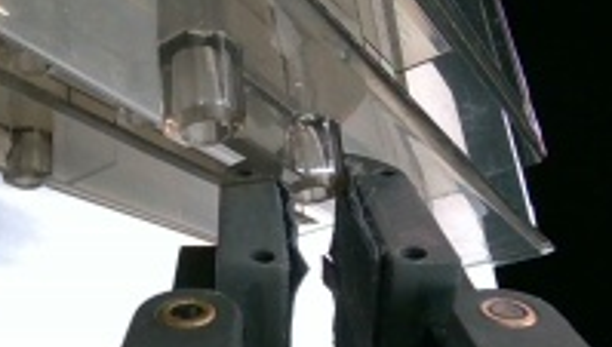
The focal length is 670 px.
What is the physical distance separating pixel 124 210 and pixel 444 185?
0.090 meters

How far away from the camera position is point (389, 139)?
11.9 centimetres

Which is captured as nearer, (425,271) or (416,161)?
(425,271)

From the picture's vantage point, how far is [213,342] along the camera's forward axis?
6.8 cm

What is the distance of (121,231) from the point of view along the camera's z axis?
0.184m

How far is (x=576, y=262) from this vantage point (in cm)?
118.4

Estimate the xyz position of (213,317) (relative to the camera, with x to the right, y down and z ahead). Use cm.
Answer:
(-1.0, 1.6, 7.2)

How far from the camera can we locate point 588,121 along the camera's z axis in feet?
4.195

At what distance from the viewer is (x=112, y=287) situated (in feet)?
0.572

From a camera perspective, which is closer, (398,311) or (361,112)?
(398,311)

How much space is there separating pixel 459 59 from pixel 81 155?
0.085 metres

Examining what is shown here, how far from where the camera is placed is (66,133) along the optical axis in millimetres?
135

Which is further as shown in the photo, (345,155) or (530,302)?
(345,155)

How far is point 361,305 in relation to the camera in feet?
0.296

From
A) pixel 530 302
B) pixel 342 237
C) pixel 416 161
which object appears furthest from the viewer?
pixel 416 161

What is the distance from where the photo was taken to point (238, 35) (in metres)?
0.091

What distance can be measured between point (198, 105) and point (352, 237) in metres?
0.029

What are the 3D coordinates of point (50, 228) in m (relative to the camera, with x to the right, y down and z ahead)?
(-0.064, 0.014, 0.162)

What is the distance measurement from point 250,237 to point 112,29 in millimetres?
33

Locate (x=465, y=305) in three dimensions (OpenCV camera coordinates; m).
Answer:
(0.018, 0.015, 0.078)

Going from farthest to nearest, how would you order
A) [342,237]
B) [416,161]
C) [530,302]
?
[416,161]
[342,237]
[530,302]

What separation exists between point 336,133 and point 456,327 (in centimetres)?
4.0

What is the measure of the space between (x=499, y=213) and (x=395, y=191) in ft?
0.228
